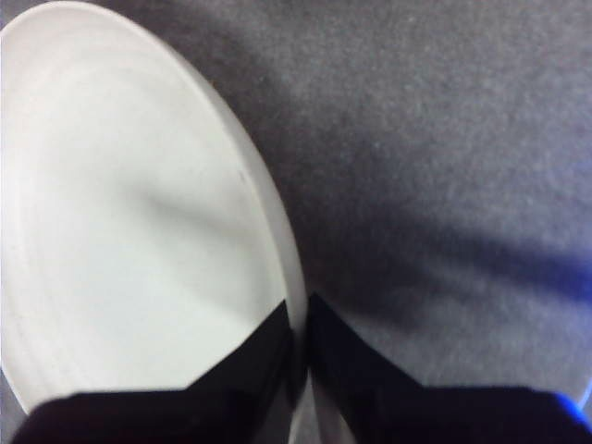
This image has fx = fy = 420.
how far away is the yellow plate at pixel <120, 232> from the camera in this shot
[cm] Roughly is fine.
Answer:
18 cm
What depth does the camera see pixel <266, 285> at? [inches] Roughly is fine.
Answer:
6 in
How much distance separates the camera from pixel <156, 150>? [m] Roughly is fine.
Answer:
0.16 m
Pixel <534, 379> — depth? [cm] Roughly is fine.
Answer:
13 cm
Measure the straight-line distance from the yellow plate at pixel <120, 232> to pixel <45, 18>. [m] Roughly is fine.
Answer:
0.09 m
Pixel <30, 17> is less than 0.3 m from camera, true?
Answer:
yes
